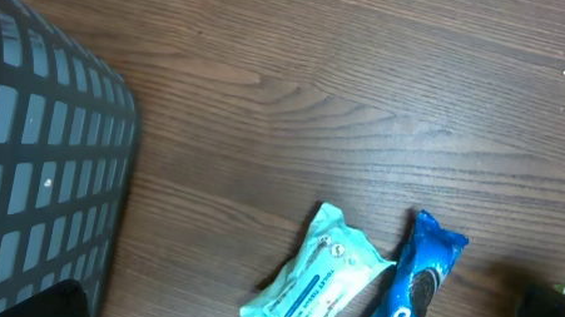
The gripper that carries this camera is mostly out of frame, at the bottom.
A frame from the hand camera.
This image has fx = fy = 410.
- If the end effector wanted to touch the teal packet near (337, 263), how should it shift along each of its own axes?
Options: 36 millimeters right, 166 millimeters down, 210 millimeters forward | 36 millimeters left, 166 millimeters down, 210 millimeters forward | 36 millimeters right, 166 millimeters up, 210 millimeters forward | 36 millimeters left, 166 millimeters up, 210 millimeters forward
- 36 millimeters right, 166 millimeters down, 210 millimeters forward
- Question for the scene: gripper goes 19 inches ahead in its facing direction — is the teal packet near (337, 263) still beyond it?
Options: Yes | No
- No
